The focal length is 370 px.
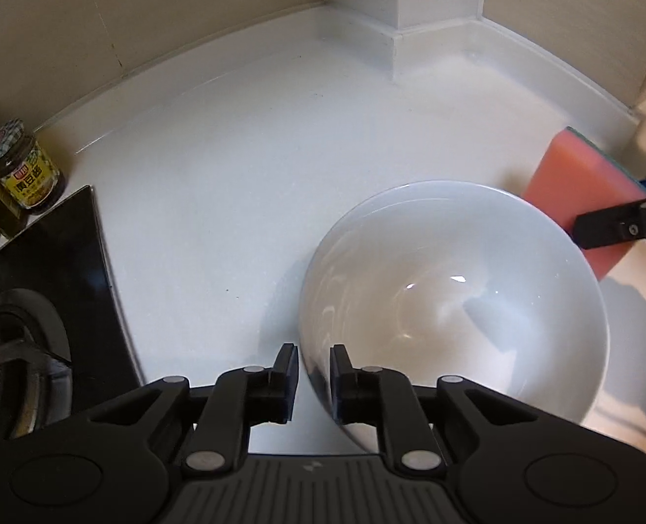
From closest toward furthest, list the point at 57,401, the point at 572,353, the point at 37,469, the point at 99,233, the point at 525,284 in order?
the point at 37,469
the point at 572,353
the point at 525,284
the point at 57,401
the point at 99,233

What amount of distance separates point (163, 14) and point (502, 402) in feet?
1.553

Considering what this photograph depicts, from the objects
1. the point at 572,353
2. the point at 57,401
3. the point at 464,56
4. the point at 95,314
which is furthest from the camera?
the point at 464,56

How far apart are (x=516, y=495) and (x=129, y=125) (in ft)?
1.604

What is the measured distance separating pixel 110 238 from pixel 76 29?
257mm

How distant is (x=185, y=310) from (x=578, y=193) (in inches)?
10.41

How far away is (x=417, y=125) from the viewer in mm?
339

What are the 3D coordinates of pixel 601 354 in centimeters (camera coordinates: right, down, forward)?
(12.4, 4.1, 12.5)

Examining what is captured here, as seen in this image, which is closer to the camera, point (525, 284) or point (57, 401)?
point (525, 284)

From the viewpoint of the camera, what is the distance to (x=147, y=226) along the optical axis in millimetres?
300

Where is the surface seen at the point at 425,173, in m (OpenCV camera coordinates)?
(0.088, -0.077, 0.304)

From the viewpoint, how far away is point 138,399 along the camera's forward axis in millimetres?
78

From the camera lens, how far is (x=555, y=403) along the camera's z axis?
14.6cm

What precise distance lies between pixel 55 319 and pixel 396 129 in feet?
1.164

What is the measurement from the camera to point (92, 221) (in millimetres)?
306

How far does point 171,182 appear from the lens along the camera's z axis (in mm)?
325

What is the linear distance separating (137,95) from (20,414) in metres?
0.376

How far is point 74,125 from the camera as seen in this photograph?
35.6cm

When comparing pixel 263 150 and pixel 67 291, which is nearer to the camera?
pixel 67 291

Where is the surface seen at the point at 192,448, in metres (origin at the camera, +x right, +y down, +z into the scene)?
(-0.025, 0.036, 0.061)

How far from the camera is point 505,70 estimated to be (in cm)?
38.6

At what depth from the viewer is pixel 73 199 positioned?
32.9 centimetres

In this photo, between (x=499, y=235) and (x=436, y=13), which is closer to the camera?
(x=499, y=235)
